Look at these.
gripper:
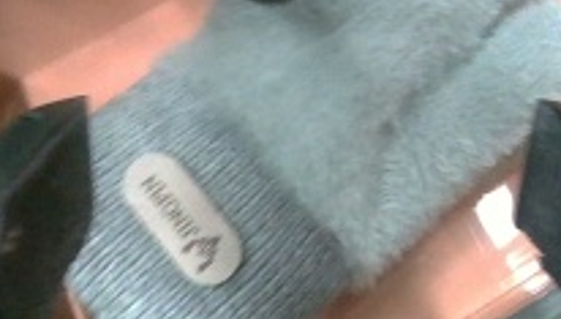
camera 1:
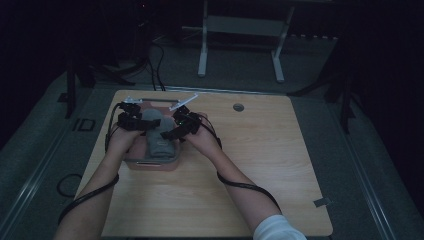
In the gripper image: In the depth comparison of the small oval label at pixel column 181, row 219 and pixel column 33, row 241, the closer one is pixel column 33, row 241.
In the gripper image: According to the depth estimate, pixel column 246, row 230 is fifteen centimetres from the camera.
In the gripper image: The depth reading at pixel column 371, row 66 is sixteen centimetres.
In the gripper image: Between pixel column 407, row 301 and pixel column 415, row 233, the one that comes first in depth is pixel column 415, row 233.
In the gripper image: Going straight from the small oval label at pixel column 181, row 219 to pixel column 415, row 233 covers six centimetres.
